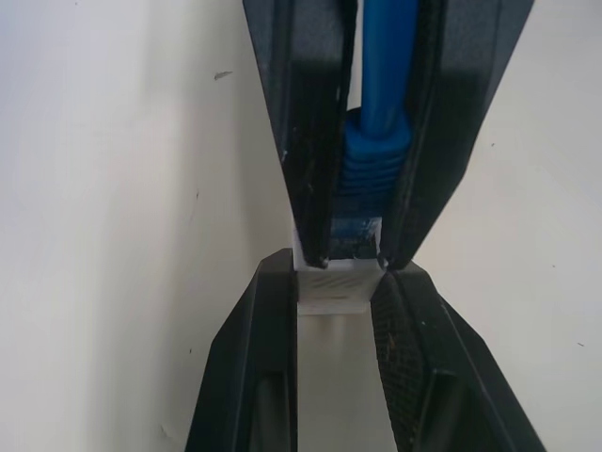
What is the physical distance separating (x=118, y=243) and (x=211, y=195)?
0.031 metres

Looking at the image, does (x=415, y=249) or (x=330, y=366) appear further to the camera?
(x=330, y=366)

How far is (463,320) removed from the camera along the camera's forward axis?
0.221 feet

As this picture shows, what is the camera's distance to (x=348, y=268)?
0.078m

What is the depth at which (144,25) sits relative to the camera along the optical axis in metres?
0.138

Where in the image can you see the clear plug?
(356,232)

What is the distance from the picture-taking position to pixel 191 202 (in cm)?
11.5

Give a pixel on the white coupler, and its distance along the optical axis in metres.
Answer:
[331,292], 0.088 metres

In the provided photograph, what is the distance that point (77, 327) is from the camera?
4.04 inches

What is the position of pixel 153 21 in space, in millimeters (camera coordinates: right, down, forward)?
(-56, -78, 139)

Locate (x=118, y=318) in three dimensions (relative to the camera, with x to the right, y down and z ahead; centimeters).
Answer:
(-5.1, 2.6, 10.3)

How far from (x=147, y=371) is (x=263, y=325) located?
2.07 inches

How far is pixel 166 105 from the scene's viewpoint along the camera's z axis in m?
0.128

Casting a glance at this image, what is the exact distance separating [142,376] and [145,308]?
0.018m

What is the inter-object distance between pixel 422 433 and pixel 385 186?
43 millimetres

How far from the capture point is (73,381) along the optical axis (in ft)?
0.321

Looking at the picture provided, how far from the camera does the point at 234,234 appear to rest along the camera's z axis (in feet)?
0.366

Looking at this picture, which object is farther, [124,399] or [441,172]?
[124,399]
